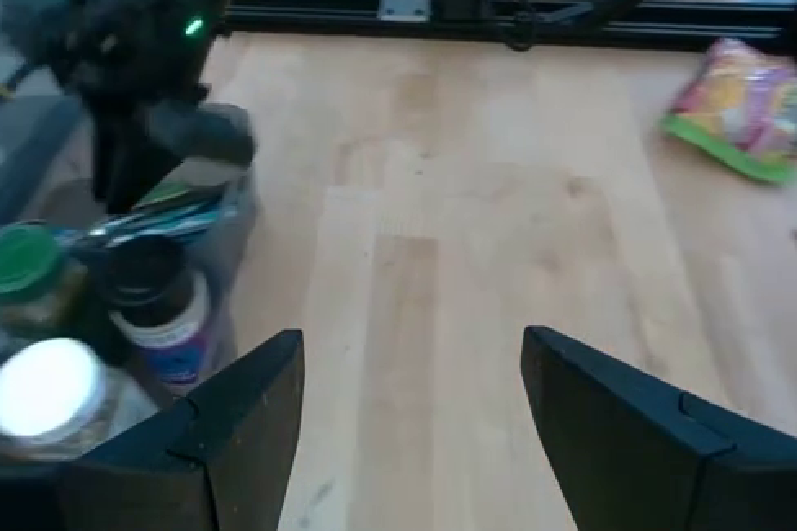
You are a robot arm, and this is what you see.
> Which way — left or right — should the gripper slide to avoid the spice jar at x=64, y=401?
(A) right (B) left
(A)
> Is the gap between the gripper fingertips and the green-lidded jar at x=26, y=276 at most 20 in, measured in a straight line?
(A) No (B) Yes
(B)
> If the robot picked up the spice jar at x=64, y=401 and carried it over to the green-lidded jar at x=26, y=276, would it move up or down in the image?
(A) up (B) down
(A)
